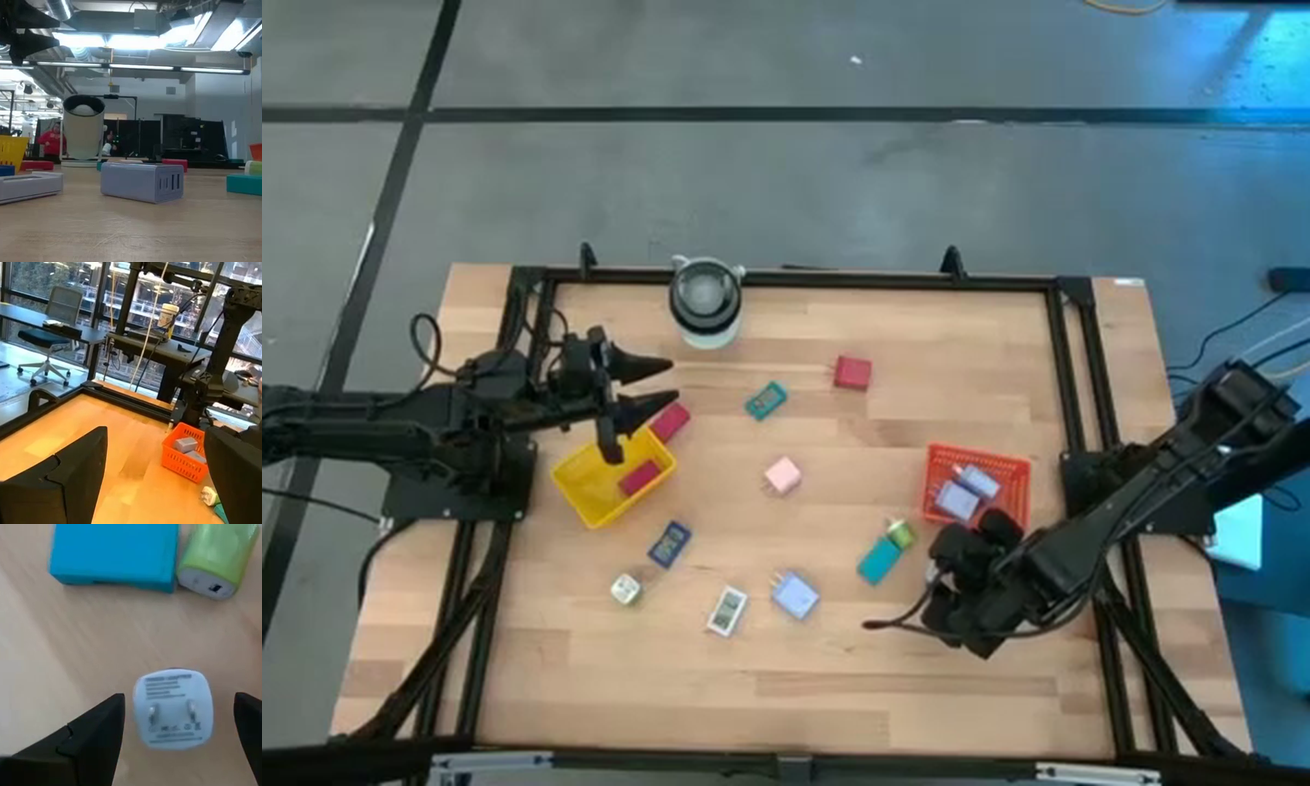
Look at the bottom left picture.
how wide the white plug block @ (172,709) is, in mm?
29 mm.

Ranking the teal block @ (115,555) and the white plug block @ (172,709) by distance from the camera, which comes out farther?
The teal block.

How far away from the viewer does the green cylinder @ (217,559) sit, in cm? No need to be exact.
10 cm.

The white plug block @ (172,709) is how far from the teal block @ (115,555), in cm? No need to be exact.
8 cm.

